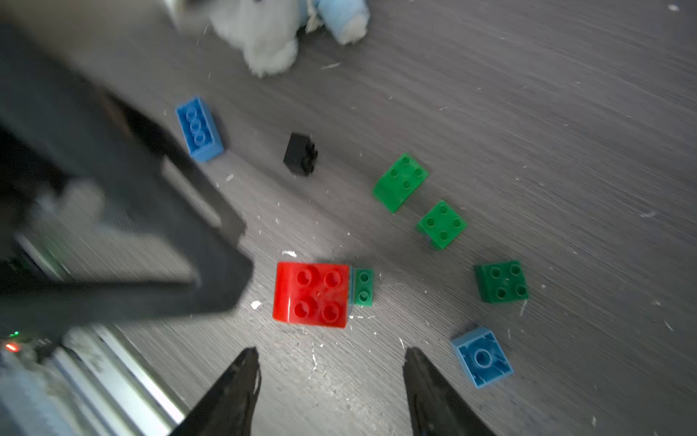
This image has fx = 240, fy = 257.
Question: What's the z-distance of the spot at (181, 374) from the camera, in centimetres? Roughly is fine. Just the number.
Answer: 26

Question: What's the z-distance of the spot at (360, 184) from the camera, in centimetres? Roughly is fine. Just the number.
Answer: 26

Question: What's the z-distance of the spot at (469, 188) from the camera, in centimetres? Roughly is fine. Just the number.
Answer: 25

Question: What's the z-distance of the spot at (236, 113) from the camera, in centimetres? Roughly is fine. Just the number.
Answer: 30

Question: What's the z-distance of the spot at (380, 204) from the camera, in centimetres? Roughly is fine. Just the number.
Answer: 26

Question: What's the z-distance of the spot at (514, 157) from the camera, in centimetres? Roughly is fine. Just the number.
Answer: 24

